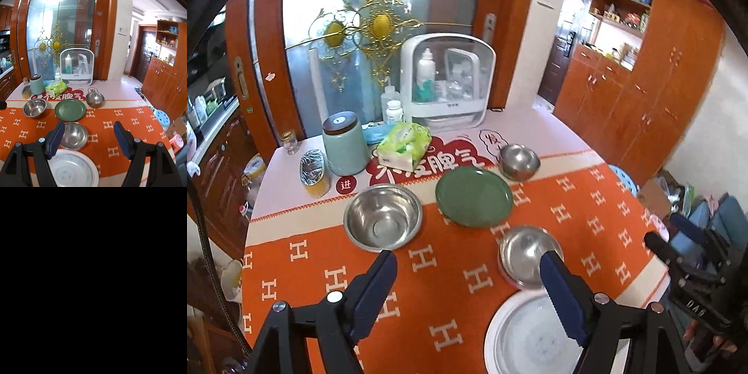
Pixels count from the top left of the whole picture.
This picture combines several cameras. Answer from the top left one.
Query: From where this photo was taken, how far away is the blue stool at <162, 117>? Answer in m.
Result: 0.858 meters
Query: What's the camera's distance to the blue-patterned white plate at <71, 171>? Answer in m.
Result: 0.238 meters
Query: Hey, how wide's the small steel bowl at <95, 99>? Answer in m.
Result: 0.115 meters
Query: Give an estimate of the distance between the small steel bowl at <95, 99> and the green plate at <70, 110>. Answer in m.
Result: 0.165 meters
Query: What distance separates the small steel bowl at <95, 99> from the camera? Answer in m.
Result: 0.542 meters
